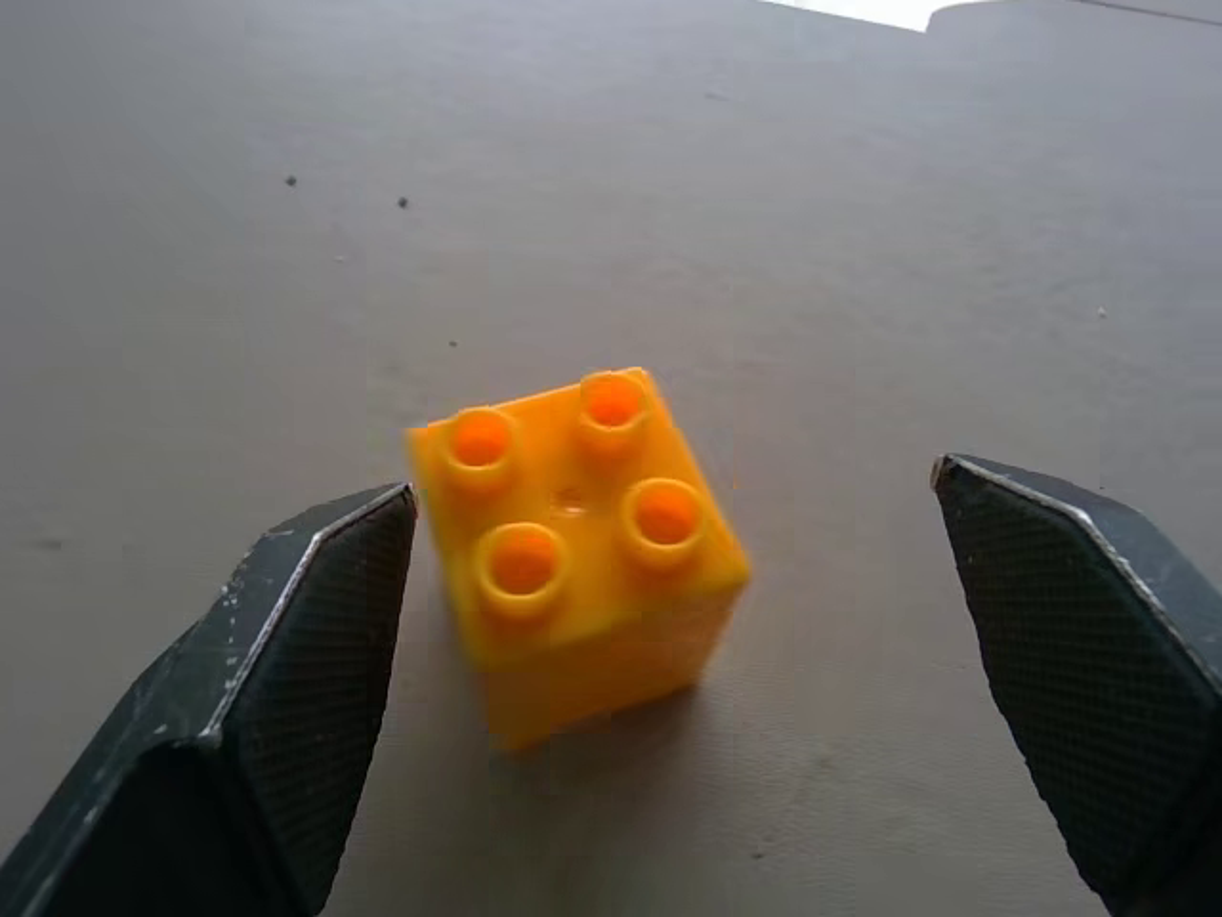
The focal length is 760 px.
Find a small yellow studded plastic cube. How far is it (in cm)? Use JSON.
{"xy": [579, 551], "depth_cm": 9.2}
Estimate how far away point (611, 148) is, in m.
0.202
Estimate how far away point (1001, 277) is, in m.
0.175
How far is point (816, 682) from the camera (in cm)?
11.6
